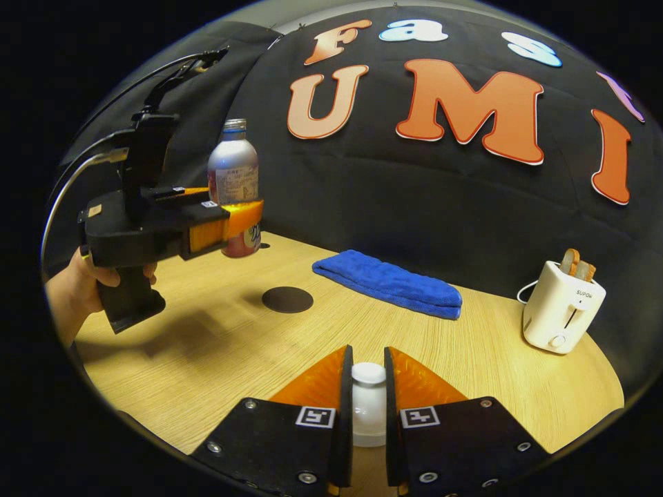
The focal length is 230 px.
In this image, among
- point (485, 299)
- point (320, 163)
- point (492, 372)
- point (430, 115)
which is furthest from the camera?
point (320, 163)

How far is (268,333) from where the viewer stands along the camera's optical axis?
0.293m

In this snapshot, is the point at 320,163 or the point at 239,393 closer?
the point at 239,393

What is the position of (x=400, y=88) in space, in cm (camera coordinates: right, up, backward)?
(16.1, 49.5, -42.6)

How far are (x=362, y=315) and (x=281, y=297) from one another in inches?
6.11

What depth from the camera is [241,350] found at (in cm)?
24.7

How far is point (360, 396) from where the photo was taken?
0.091m

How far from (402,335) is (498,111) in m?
0.603

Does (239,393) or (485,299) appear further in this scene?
(485,299)

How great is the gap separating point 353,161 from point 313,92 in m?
0.328

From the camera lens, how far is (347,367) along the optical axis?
0.115m

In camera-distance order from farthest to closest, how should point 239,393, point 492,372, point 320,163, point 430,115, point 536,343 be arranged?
point 320,163
point 430,115
point 536,343
point 492,372
point 239,393

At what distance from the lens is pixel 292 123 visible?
0.624 meters

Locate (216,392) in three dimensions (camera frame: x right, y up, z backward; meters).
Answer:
(-0.134, -0.171, -0.166)

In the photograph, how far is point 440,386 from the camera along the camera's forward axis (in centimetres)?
8.3

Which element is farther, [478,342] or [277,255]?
[277,255]

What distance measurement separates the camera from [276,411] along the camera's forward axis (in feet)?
0.218

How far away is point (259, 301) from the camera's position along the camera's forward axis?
0.375 meters

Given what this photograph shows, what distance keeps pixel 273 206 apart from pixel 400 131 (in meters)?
0.496

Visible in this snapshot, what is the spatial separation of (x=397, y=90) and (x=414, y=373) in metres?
0.668

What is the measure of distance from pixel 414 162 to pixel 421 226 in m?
0.190

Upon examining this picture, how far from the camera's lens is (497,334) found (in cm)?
31.3

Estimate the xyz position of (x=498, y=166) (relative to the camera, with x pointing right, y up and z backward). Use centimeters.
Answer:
(38.1, 22.7, -37.8)
